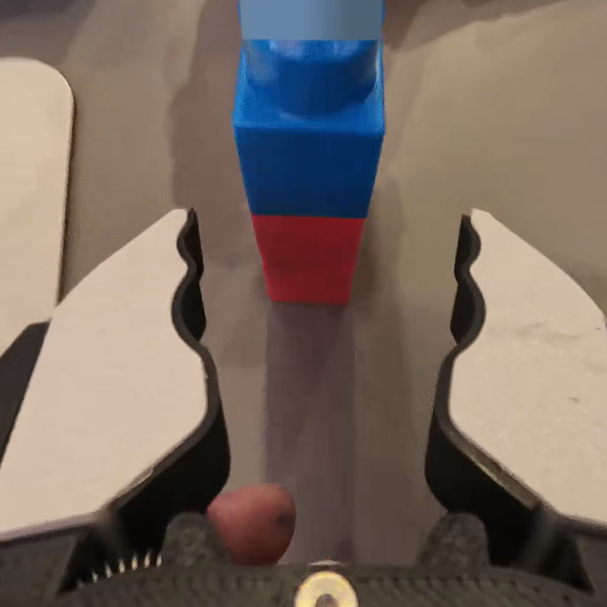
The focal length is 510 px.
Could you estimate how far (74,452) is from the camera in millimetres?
71

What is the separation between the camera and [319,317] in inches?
8.04

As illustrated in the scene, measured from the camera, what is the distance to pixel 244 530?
0.153 metres

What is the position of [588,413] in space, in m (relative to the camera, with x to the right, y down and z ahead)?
(0.041, 0.015, 0.073)

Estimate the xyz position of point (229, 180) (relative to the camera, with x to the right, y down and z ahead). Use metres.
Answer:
(-0.032, -0.056, 0.224)

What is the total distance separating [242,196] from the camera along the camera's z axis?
0.222 meters

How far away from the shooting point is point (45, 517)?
6.5 cm

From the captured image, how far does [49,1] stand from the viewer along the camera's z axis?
0.848 feet

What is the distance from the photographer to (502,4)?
255mm

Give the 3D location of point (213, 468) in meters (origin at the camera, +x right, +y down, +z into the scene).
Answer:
(-0.013, 0.023, 0.078)

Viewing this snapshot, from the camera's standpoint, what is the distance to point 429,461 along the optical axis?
7.9 cm

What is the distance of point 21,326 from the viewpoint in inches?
7.97

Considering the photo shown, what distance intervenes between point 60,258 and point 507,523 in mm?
195
